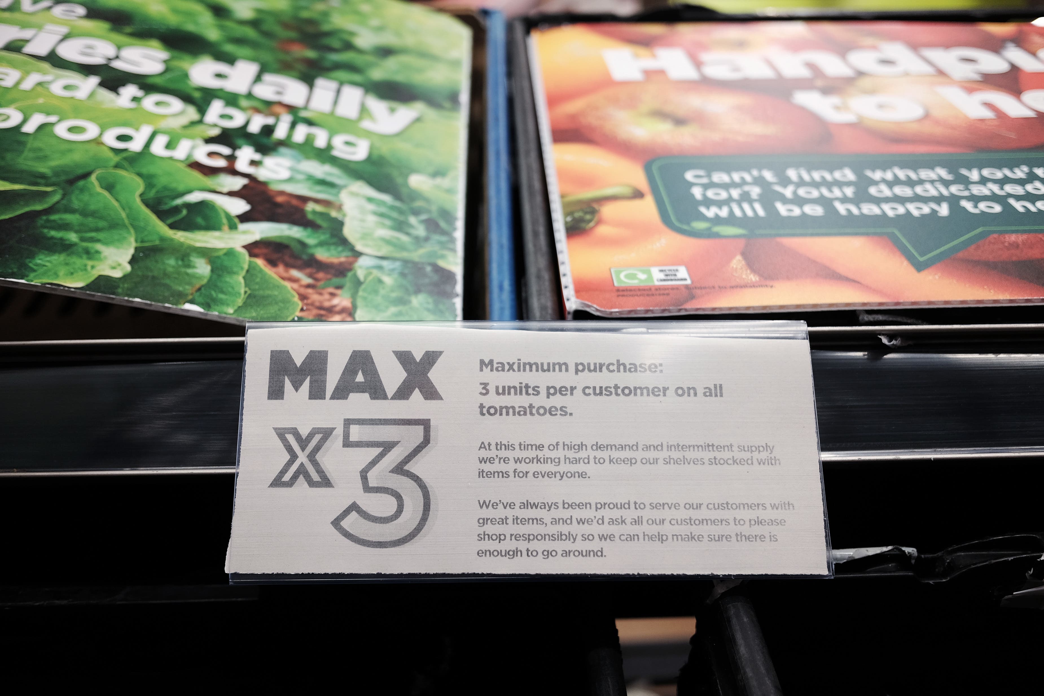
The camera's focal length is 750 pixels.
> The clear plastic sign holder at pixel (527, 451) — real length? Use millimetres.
150 millimetres
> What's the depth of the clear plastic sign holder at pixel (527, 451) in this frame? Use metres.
0.20 metres
